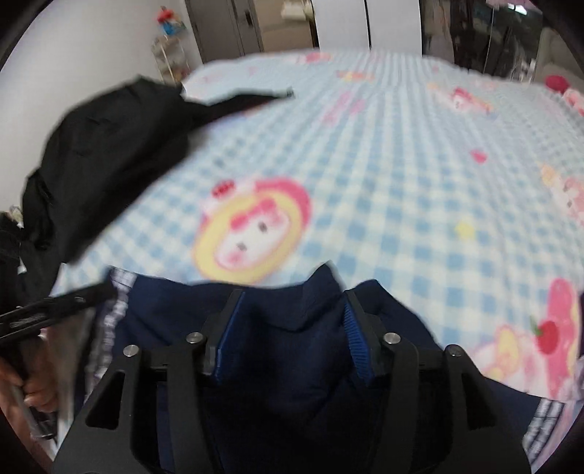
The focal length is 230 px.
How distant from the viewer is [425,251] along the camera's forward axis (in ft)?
0.479

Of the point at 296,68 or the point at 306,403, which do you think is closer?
the point at 306,403

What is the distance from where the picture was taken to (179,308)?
128 millimetres

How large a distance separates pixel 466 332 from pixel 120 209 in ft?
1.282

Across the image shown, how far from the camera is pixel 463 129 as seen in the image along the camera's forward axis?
258 mm

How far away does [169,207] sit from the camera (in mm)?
223

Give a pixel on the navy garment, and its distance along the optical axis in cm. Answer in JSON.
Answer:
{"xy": [292, 350], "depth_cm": 11.1}

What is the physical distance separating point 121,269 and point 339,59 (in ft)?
3.107

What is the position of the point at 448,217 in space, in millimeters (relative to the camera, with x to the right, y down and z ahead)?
(136, -17, 159)

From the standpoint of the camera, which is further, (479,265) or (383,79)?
(383,79)

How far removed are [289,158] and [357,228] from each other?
0.440ft

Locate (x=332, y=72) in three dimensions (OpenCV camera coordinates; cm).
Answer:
(12.9, -50.8, 54.7)

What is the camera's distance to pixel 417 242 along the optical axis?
15.2cm

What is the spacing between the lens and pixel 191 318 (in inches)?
4.95

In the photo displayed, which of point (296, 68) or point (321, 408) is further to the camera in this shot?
point (296, 68)

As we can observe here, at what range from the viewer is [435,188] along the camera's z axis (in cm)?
18.3

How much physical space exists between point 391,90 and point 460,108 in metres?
0.162

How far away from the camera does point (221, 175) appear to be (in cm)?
25.5
